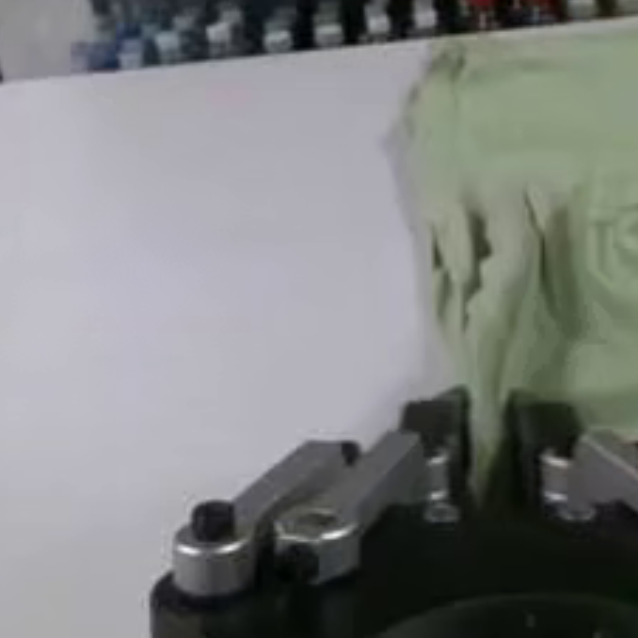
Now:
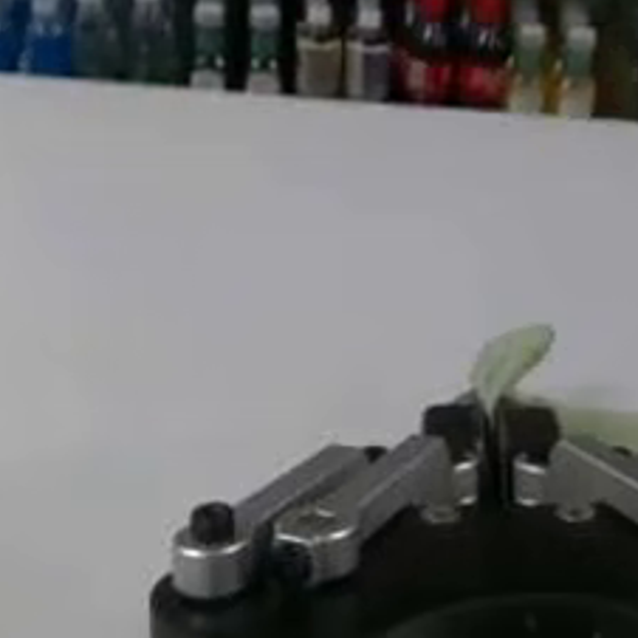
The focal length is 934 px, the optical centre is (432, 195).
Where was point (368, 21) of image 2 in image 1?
[424, 20]
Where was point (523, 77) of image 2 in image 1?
hidden
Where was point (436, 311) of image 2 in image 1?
[454, 173]
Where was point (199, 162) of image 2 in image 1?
[253, 107]
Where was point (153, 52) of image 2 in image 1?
hidden
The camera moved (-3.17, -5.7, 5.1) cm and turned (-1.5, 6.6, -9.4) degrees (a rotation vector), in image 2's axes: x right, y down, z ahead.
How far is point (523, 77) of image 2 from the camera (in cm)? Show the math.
Match in image 1: hidden, so can't triangulate
Depth by eye ~ 128.8 cm
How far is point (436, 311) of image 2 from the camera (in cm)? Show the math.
Match in image 1: (454, 173)
Lens distortion: small
With the camera's turn undone = (454, 173) rotated by (1.5, -6.6, 9.4) degrees = (352, 144)
Parallax in y = 144 - 311 = -167 px
Pixels from centre = 144 - 195 = -51 px
Depth = (focal length * move down - pixels from centre * move ahead) / parallax = (934 * (-5.7) - (-51) * 5.1) / (-167) = (-5323.8 - (-260.1)) / (-167) = -5063.7 / (-167) = 30.3 cm
